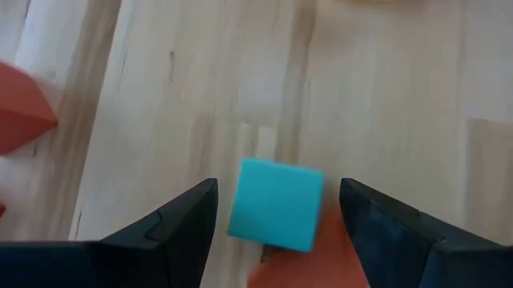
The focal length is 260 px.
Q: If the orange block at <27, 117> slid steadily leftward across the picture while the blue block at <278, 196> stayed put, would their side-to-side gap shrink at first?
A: no
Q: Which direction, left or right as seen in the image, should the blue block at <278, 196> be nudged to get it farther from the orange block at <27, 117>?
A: right
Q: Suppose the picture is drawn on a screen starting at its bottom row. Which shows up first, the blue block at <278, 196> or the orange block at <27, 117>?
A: the blue block
